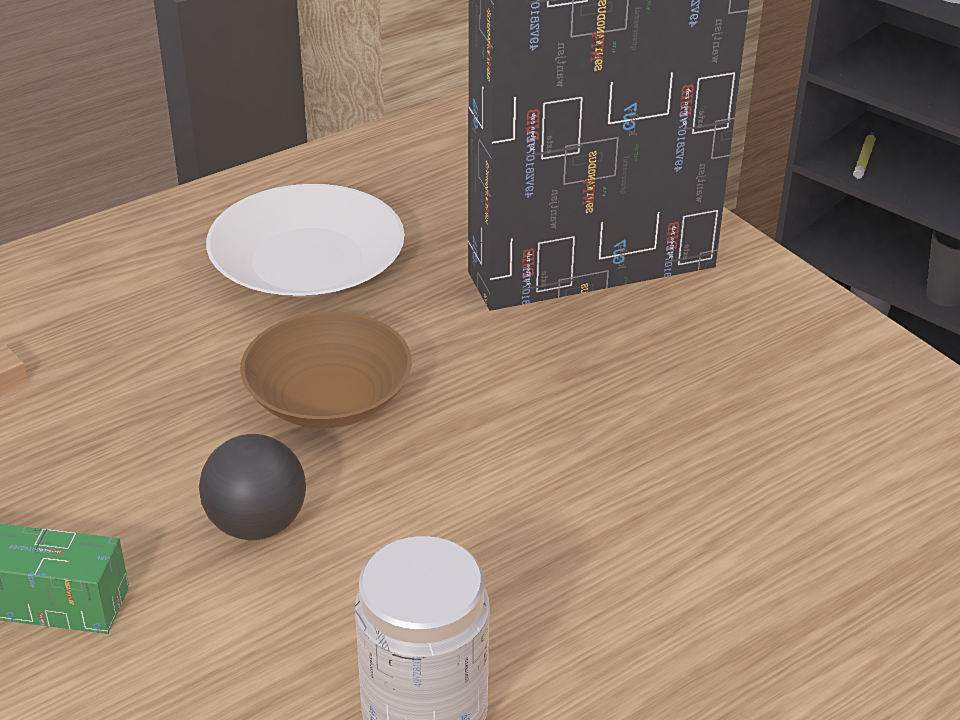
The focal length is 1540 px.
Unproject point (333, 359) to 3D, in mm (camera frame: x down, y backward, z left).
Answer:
(0, -1109, 106)

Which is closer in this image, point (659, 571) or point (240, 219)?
point (659, 571)

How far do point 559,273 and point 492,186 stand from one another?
104mm

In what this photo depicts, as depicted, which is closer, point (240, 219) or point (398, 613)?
point (398, 613)

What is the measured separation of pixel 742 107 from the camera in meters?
2.750

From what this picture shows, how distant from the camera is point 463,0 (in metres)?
2.245

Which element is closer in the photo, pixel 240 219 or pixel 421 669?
pixel 421 669

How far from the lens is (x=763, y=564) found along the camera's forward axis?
96.3cm

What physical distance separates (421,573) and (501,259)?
1.261ft

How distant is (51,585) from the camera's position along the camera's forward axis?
894 mm

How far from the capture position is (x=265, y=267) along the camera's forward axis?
1.202 m

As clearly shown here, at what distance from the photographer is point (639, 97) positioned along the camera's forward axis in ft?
3.577

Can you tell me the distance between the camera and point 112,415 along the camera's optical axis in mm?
1070

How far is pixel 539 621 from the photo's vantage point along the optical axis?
36.43 inches

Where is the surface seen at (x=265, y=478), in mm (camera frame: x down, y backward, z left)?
(72, -936, 131)

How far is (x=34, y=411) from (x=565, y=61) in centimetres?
44.2

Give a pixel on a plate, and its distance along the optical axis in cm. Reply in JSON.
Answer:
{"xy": [305, 239], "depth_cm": 123.3}

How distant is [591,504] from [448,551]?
206mm

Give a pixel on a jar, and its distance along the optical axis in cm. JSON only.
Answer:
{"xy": [422, 632], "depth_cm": 78.1}
